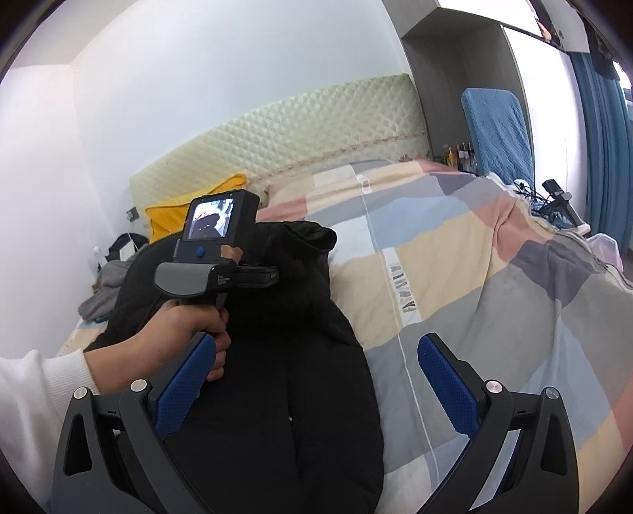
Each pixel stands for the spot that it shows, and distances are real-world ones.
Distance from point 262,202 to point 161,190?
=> 63.3 centimeters
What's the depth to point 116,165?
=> 116.7 centimeters
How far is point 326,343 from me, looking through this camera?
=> 27.5 centimeters
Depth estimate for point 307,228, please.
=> 35.6 centimeters
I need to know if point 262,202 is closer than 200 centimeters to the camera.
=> yes
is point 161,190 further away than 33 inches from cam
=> yes
